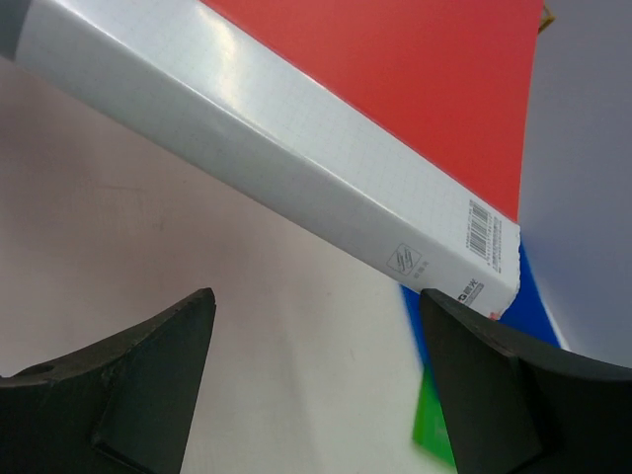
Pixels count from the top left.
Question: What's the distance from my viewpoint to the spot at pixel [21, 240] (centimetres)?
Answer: It's roughly 25.8 cm from the lens.

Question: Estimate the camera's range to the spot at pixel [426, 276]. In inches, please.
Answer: Estimated at 5.8 in.

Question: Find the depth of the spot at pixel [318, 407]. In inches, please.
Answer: About 12.4 in.

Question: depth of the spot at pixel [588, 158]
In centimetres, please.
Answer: Approximately 57.6 cm.

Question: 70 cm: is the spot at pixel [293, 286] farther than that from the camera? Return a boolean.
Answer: false

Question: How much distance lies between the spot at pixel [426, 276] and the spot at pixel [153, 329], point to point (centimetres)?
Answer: It comes to 9.6 cm.

